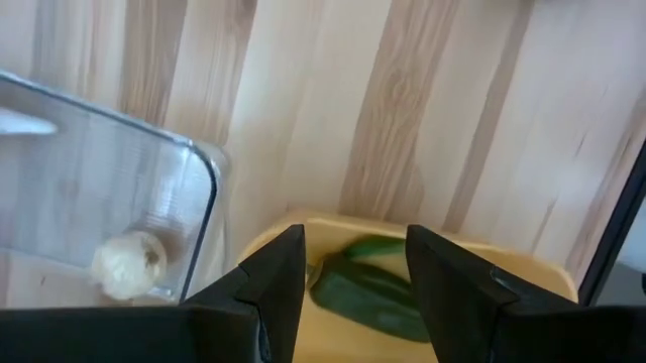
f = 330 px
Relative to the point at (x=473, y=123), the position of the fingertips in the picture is lower.
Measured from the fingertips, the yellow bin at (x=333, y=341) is 19.2 cm away.
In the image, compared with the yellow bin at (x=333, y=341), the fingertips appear higher.
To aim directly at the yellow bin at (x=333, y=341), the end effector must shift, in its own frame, down.
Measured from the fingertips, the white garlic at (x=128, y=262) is 16.6 cm away.
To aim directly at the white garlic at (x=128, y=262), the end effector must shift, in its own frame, down.
